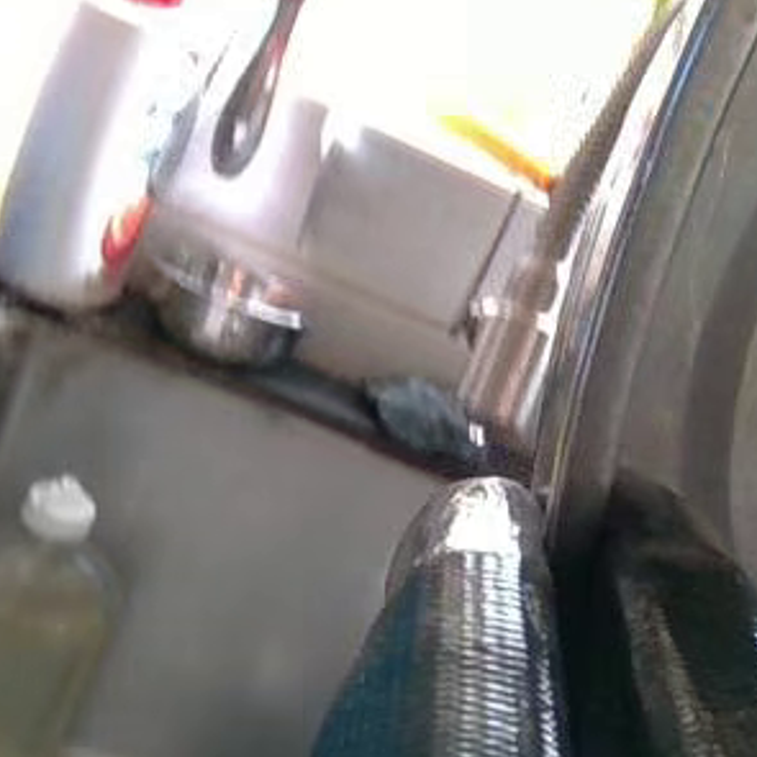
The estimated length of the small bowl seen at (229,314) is 0.08 m.
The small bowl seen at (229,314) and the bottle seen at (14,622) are 0.17 m apart.
